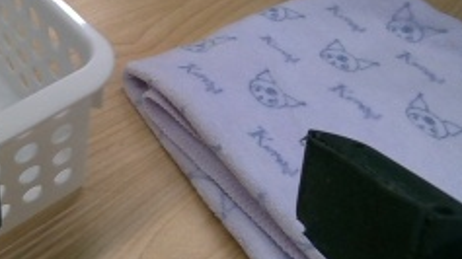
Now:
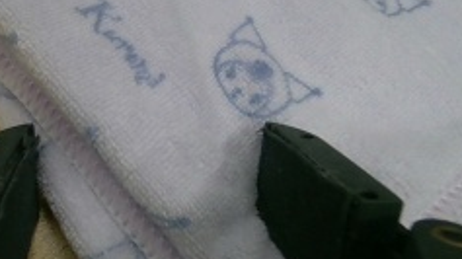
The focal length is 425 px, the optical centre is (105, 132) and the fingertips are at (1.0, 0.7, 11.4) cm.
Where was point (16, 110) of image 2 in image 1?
[213, 187]
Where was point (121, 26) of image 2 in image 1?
[272, 143]
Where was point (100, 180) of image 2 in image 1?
[268, 225]
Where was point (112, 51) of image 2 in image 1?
[269, 157]
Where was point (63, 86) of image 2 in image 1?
[247, 172]
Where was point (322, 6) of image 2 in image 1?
[392, 134]
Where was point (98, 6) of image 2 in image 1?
[259, 132]
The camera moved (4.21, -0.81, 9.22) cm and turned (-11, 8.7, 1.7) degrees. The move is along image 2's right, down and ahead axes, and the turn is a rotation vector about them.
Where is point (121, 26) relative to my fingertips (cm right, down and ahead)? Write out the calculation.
Same point in image 1: (272, 143)
Lens distortion: small
Corrected for the turn = (272, 143) rotated by (11, -8.7, -1.7) degrees = (202, 58)
Parallax in x = 202 − 121 = 81 px
Pixels from centre = 202 − 105 = 97 px
Depth = (focal length × move right − pixels from centre × move ahead) ÷ parallax = (425 × 4.21 − 97 × 9.22) ÷ 81 = (1789.25 − 894.34) ÷ 81 = 894.91 ÷ 81 = 11.0 cm
Right of the camera = (x − centre x) × depth ÷ focal length = (121 − 105) × 11.0 ÷ 425 = 0.4 cm
Down from the camera = (y − centre y) × depth ÷ focal length = (26 − 132) × 11.0 ÷ 425 = -2.7 cm
Offset = (right, down, depth) − fingertips = (0.4, -2.7, 11.0) − (1.0, 0.7, 11.4) = (-0.6, -3.4, -0.4) cm
Would the fingertips close on that exact spot? no
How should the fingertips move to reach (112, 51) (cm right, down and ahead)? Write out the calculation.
Same point in image 1: (269, 157)
Lens distortion: small
Corrected for the turn = (269, 157) rotated by (11, -8.7, -1.7) degrees = (199, 72)
Parallax in x = 199 − 112 = 87 px
Pixels from centre = 199 − 105 = 94 px
Depth = (focal length × move right − pixels from centre × move ahead) ÷ parallax = (425 × 4.21 − 94 × 9.22) ÷ 87 = (1789.25 − 866.68) ÷ 87 = 922.57 ÷ 87 = 10.6 cm
Right of the camera = (x − centre x) × depth ÷ focal length = (112 − 105) × 10.6 ÷ 425 = 0.2 cm
Down from the camera = (y − centre y) × depth ÷ focal length = (51 − 132) × 10.6 ÷ 425 = -2.0 cm
Offset = (right, down, depth) − fingertips = (0.2, -2.0, 10.6) − (1.0, 0.7, 11.4) = (-0.8, -2.7, -0.8) cm
Would the fingertips close on that exact spot? no
